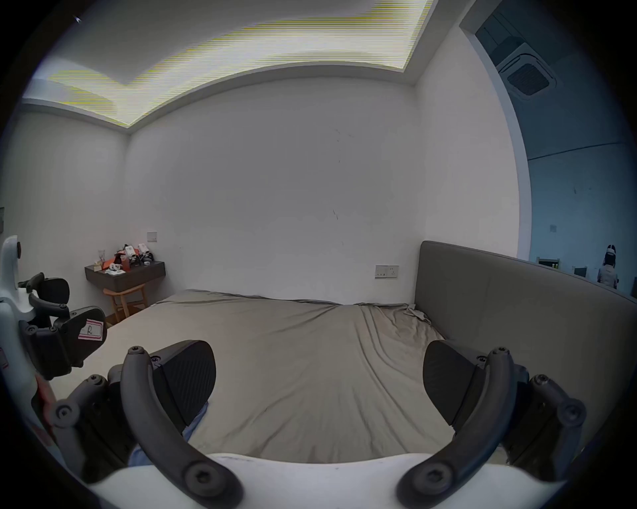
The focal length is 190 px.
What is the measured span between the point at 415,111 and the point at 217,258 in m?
2.047

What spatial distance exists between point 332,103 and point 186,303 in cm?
190.8

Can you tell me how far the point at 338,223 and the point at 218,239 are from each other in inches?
37.57

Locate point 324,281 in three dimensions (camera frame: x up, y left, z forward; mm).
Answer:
(-193, -48, 1385)

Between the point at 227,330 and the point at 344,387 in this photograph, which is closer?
the point at 344,387

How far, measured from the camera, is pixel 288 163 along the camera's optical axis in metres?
1.260

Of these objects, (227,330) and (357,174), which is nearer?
(227,330)

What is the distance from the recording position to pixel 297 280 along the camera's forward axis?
139.6 centimetres

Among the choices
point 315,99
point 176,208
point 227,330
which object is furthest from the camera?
point 176,208

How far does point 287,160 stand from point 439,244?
3.905 feet

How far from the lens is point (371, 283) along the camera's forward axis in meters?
1.370

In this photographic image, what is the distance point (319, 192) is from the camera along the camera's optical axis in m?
1.285

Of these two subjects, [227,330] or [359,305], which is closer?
[227,330]

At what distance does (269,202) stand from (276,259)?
1.390 feet

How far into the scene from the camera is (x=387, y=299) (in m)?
1.383

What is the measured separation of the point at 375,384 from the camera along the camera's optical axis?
1.948ft

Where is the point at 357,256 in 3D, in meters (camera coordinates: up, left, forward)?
(-0.014, -0.281, 1.344)

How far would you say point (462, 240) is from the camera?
0.851 m

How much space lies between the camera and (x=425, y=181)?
122.0 centimetres

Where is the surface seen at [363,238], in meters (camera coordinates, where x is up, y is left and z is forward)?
(0.119, -0.323, 1.320)

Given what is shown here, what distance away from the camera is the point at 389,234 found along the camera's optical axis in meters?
1.303

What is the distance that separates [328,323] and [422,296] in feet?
2.272

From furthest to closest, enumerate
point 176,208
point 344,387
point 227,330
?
point 176,208, point 227,330, point 344,387
